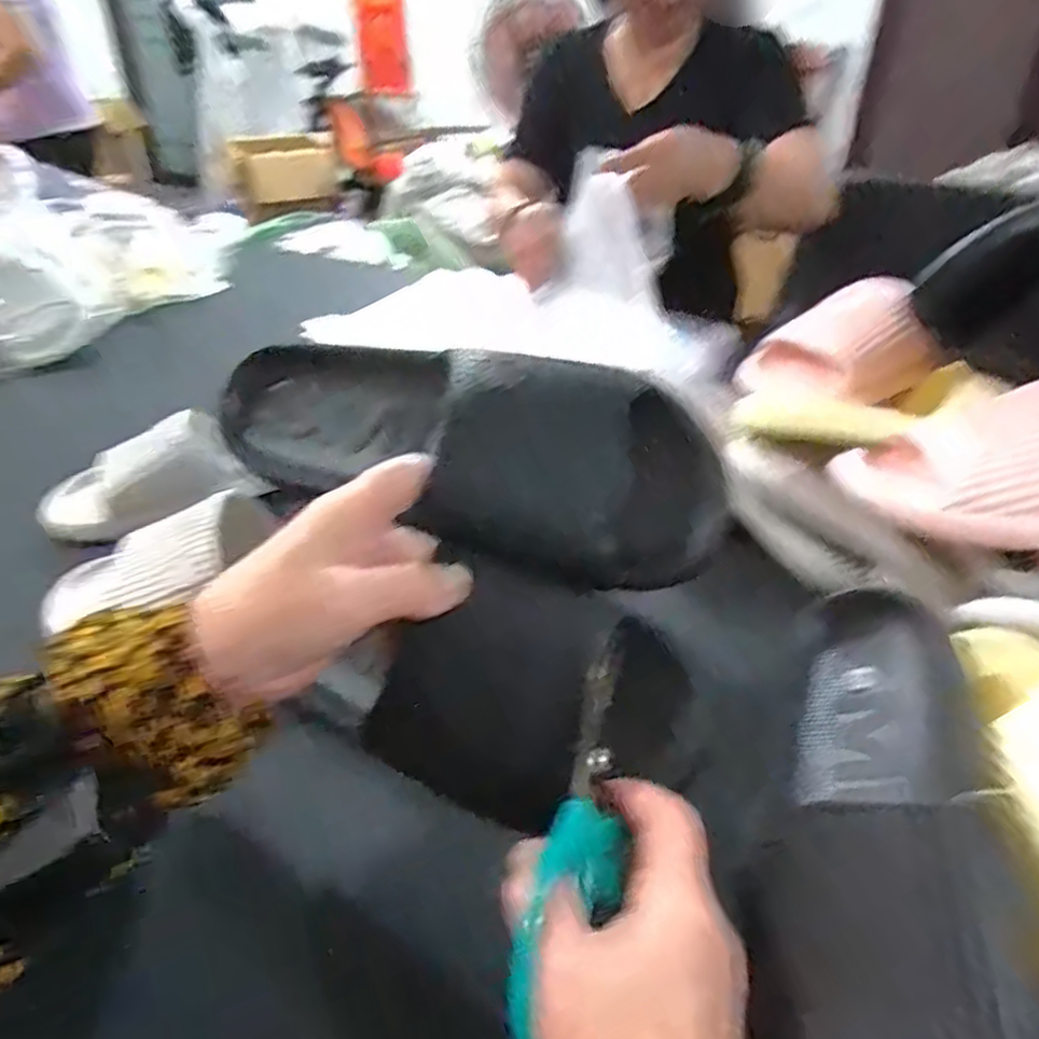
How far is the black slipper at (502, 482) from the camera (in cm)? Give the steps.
Opposite edges: (236, 366), (728, 523)
Physical size parallel to the image plane ≈ 26.6 cm
Apparent size = √((728 - 236)² + (523 - 366)²) = 516 px
Focal length ≈ 760 px
Distance = focal length × physical size / apparent size = 760 × 26.6 / 516 = 39.2 cm
